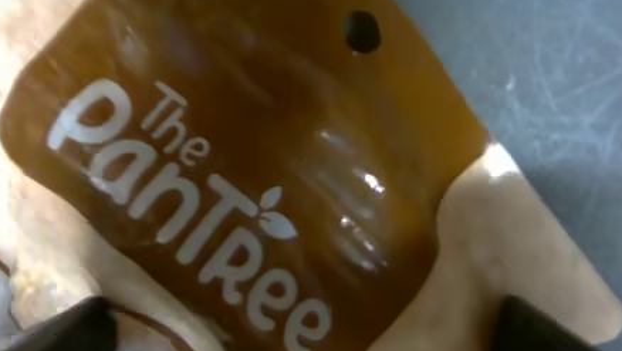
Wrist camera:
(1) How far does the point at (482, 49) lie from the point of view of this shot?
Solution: I'd say 9.1 cm.
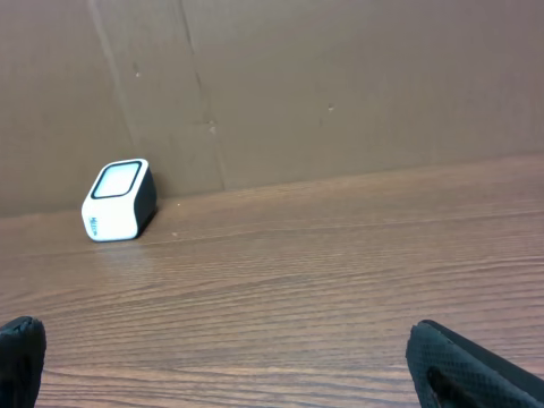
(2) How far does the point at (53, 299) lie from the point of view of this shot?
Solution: I'd say 43.3 cm.
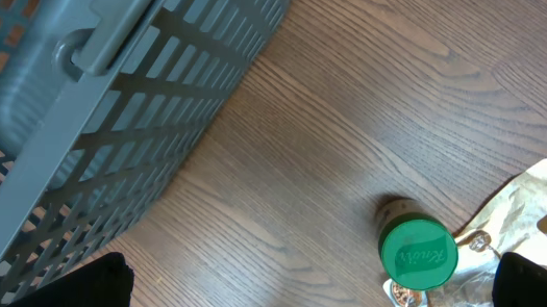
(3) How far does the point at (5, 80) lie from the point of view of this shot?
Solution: I'd say 40.4 cm.
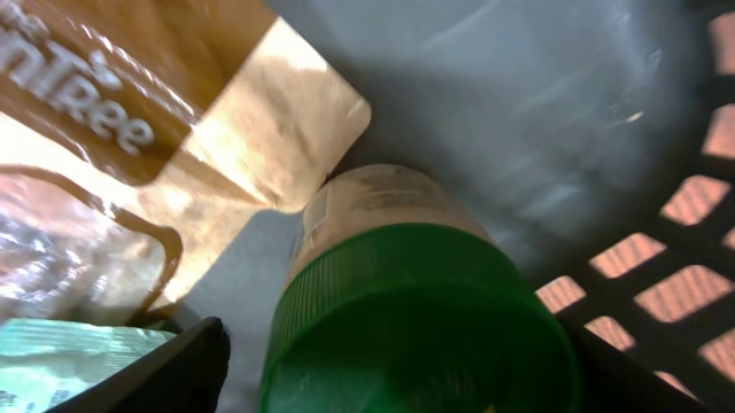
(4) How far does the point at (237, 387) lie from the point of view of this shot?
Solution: I'd say 17.5 cm.
